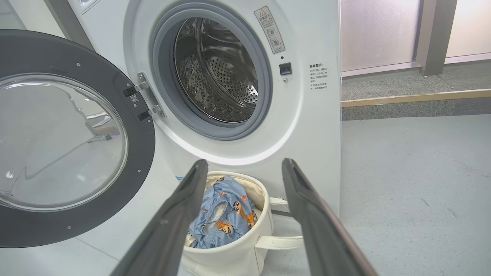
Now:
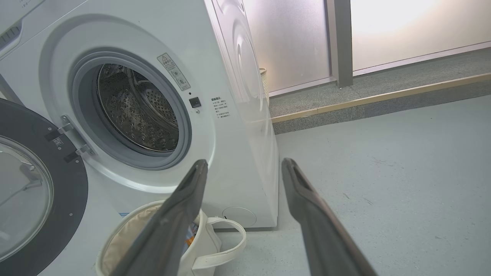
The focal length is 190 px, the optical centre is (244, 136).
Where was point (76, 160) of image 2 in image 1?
[148, 119]
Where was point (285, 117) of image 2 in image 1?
[354, 103]
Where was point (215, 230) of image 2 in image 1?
[271, 211]
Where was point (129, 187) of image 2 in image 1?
[192, 153]
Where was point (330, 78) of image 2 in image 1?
[412, 63]
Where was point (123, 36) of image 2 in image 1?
out of view
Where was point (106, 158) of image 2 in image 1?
[173, 122]
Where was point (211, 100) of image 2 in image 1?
[309, 67]
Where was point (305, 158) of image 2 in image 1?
[373, 152]
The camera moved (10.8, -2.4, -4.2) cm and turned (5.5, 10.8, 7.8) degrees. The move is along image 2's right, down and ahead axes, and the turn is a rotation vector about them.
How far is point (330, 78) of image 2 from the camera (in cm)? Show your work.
In image 1: (412, 63)
Lens distortion: too large to triangulate
Depth ≈ 131.3 cm
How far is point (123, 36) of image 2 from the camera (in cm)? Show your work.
In image 1: out of view, so can't triangulate
Depth ≈ 39.4 cm
